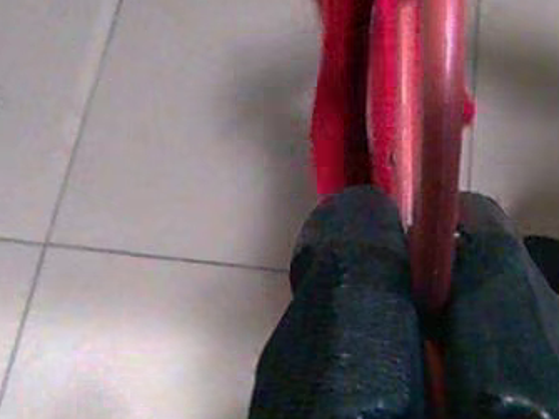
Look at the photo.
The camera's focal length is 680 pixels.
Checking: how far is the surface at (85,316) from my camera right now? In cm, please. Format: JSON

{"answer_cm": 89.3}

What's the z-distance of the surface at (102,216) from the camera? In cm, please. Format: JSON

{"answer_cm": 93.1}

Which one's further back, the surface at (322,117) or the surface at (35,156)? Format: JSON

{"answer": "surface at (35,156)"}

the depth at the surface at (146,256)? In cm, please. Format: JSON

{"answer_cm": 90.6}

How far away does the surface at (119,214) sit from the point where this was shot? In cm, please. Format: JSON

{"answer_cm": 92.8}

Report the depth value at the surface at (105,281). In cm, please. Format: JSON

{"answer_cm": 90.3}

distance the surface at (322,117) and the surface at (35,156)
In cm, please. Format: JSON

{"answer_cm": 87.8}

